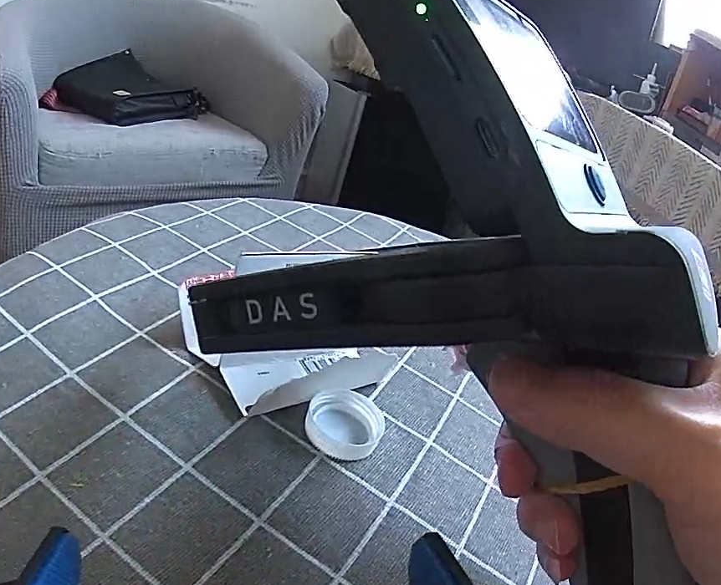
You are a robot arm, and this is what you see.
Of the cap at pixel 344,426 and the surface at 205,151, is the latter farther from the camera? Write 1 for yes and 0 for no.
1
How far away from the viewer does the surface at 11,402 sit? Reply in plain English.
The camera sees the surface at 11,402 at a depth of 15.6cm.
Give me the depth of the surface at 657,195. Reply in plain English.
The photo places the surface at 657,195 at a depth of 79.8cm.
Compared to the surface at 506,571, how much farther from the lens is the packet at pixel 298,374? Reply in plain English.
Along the viewing axis, the packet at pixel 298,374 lies beyond the surface at 506,571 by 5.2cm.
